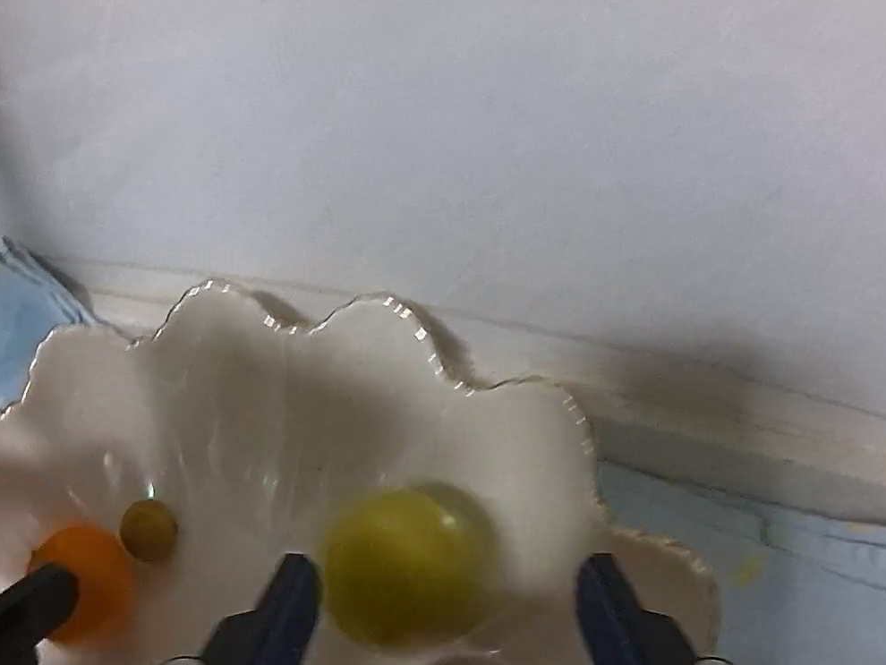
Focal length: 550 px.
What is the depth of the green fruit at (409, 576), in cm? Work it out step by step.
True size ≈ 4.9 cm
Opposite edges: (400, 489), (416, 643)
Apparent size = √((416 - 400)² + (643 - 489)²) = 155 px
Distance from the camera = focal length × true size / apparent size = 550 × 4.9 / 155 = 17.4 cm
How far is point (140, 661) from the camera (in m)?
0.162
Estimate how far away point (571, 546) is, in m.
0.148
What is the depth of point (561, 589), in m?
0.149
